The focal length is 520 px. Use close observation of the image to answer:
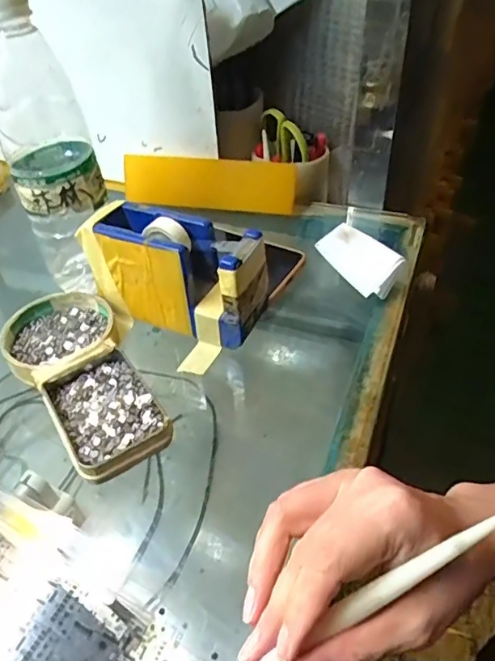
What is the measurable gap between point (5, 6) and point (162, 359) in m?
0.351

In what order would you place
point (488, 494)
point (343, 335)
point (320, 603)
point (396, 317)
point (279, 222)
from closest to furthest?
point (320, 603) < point (488, 494) < point (396, 317) < point (279, 222) < point (343, 335)

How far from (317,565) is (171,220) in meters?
0.247

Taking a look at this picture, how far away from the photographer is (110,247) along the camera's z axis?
0.374 metres

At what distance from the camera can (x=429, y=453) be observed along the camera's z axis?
1622 mm

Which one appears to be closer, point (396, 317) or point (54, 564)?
point (54, 564)

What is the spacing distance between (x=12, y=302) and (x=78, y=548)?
0.681 m

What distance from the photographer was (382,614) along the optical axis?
0.226 meters

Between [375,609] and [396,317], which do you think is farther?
[396,317]

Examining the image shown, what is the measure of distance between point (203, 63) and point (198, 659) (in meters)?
0.456

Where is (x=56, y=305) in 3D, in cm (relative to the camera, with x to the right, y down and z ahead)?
(-15.6, -2.1, 41.8)

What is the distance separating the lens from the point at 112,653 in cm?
24.0

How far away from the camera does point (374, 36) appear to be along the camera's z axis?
0.409m

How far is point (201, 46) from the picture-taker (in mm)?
458

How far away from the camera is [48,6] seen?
485 millimetres

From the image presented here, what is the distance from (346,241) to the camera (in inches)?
16.88

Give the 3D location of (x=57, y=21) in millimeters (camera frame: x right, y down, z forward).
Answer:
(-186, -301, 493)

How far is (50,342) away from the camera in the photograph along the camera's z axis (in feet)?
1.274

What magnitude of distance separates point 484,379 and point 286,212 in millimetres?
1363

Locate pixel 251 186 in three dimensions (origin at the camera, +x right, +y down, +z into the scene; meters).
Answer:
(0.004, -0.147, 0.525)

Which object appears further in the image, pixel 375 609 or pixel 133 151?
pixel 133 151

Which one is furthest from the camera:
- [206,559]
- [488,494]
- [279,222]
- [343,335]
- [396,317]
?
[343,335]

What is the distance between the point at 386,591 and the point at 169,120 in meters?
0.468
